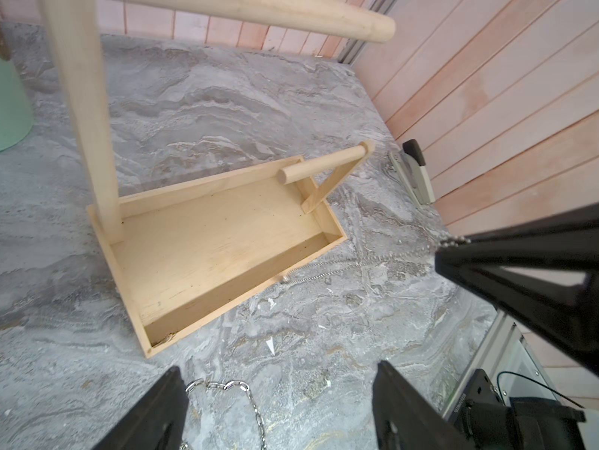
Q1. How far are the surface at <366, 302> and the surface at <104, 408> from each other?
[A] 35.3 cm
[B] 18.6 cm
A1. A

Q2. how far away is the surface at <3, 102> from the camera in this shot
[A] 196.4 cm
[B] 93.9 cm
[C] 44.9 cm
[D] 21.5 cm
A2. D

Q3. Camera-to-surface at <439, 360> range?
[A] 45.5 cm
[B] 64.5 cm
A3. A

Q4. Which object, the surface at <104, 408> or the surface at <366, 302>, has more distance to the camera?
[A] the surface at <104, 408>
[B] the surface at <366, 302>
A4. B

Q5. Is the camera more than 15 cm away from the surface at <26, 113>?
[A] No
[B] Yes
A5. B

Q6. Depth to the surface at <148, 276>, please.
[A] 43.9 cm
[B] 9.5 cm
[C] 15.8 cm
[D] 26.4 cm
A6. D

